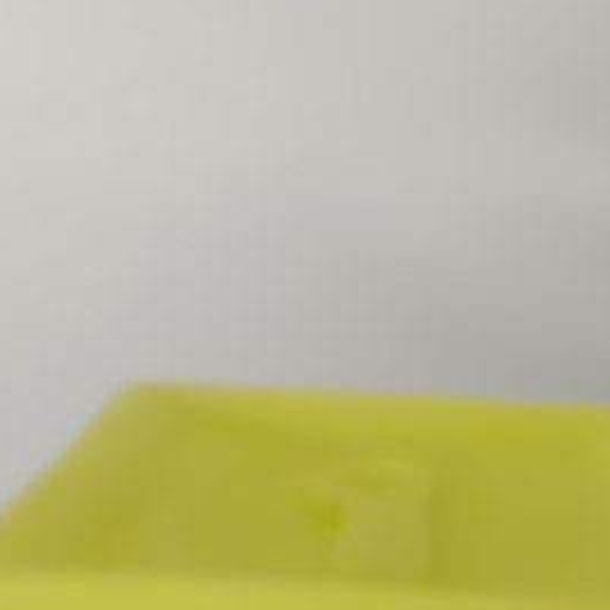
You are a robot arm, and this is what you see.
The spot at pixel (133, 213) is 0 cm above the table.
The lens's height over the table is 34 cm.
